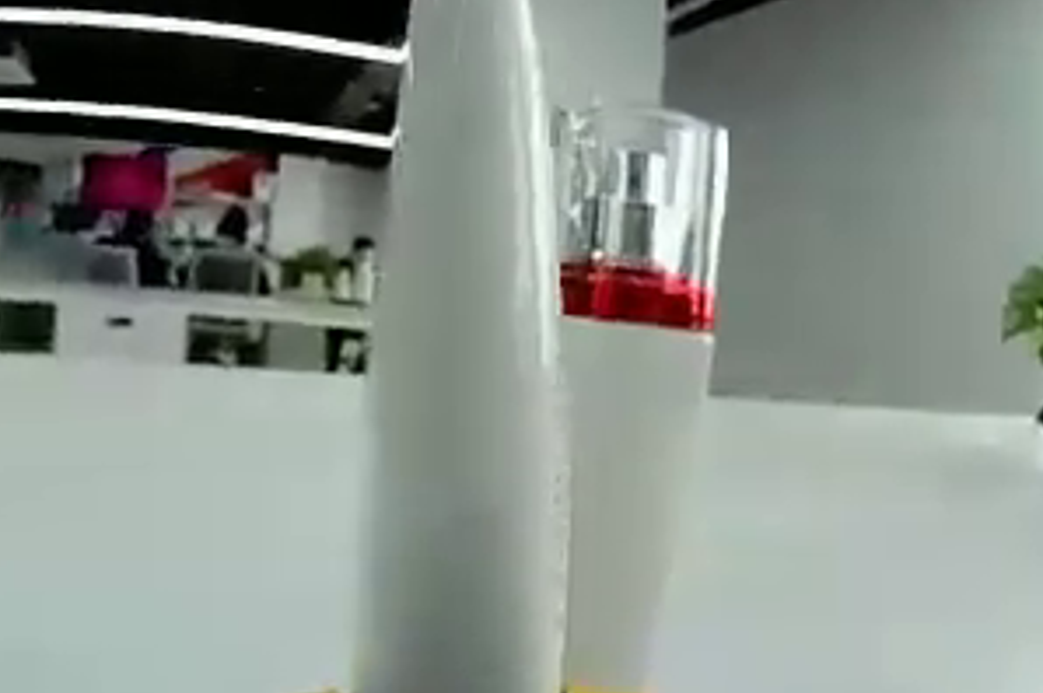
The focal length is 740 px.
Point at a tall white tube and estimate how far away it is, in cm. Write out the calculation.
Location: (456, 673)
Edge pixels: (371, 340), (556, 347)
Size in pixels = √((556 − 371)² + (347 − 340)²) = 185 px
Real size ≈ 2.2 cm
Depth = focal length × real size / size in pixels = 740 × 2.2 / 185 = 8.8 cm
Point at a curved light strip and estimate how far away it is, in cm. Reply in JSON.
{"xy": [327, 131], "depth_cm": 507.6}
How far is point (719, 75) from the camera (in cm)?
350.1
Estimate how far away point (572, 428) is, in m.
0.153
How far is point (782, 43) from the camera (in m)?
3.044
